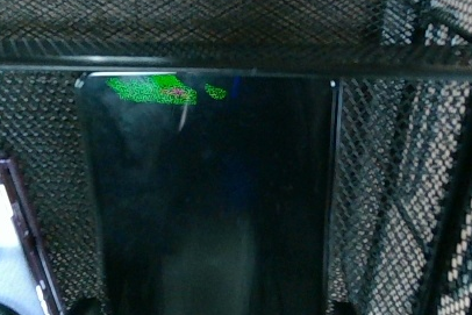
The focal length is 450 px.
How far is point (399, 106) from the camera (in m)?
0.209
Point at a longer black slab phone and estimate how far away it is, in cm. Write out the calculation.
Pixel: (212, 219)
Edges: (102, 251), (327, 251)
Apparent size = 327 − 102 = 225 px
Real size ≈ 7.6 cm
Distance = focal length × real size / apparent size = 450 × 7.6 / 225 = 15.2 cm
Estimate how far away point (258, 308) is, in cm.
16.1
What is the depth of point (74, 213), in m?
0.163
